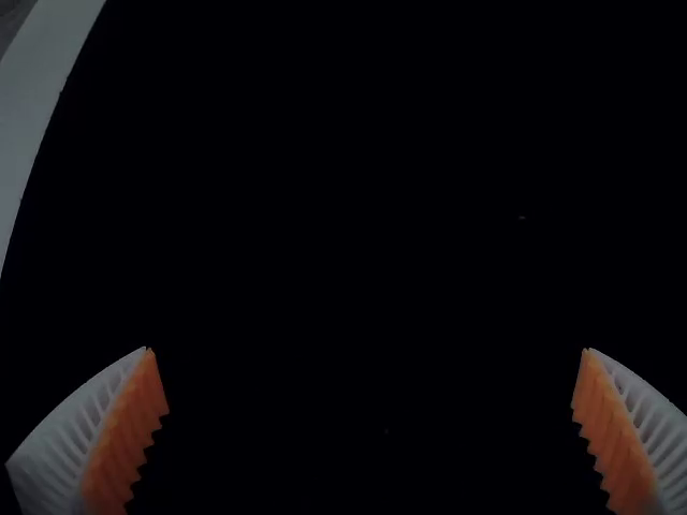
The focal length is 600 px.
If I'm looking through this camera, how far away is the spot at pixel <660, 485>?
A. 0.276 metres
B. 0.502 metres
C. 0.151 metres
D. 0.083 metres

D.

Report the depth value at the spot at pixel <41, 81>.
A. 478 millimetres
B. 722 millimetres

A.

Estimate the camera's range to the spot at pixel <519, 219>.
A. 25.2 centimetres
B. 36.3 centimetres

A.

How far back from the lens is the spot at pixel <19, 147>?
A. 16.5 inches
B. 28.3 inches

A.

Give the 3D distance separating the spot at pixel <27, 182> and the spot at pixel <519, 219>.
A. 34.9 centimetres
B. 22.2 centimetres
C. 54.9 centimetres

A.

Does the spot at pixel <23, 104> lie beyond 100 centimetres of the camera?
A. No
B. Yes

A.

